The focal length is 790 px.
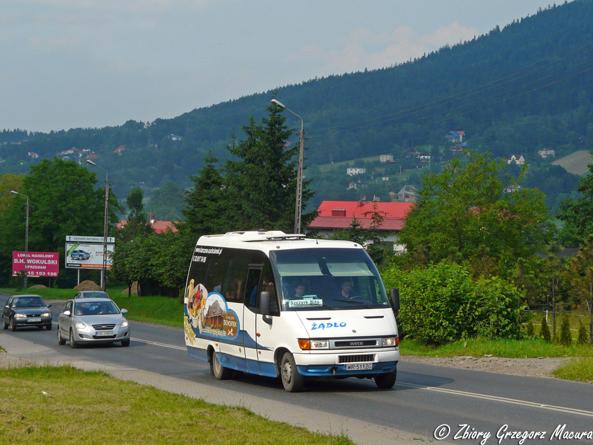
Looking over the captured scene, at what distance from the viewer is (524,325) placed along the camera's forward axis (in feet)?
72.7

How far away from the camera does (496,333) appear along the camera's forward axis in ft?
71.6

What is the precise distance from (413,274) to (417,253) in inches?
1073

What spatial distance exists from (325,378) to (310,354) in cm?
245

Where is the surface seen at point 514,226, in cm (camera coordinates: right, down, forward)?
(1588, 26, 5772)

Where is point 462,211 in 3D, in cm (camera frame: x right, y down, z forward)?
(1186, -77, 5673)

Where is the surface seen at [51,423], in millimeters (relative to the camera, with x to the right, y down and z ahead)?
(-2841, 2323, 9225)

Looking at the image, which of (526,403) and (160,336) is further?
(160,336)

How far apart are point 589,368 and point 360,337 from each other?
518cm

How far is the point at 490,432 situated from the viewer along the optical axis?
964 cm

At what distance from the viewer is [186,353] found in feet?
76.8

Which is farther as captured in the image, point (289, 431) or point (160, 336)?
point (160, 336)

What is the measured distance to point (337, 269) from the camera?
46.1 feet

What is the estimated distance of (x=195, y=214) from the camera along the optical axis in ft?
178

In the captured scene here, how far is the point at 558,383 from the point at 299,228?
18.9 m

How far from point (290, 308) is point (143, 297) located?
5223 cm

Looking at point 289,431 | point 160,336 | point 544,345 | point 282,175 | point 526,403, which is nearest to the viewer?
point 289,431

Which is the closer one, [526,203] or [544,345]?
[544,345]

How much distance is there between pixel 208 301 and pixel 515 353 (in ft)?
26.0

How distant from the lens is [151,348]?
25.8 m

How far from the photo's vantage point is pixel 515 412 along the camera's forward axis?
36.2 ft

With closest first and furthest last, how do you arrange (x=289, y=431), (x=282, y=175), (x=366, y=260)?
(x=289, y=431)
(x=366, y=260)
(x=282, y=175)

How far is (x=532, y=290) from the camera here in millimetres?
41033
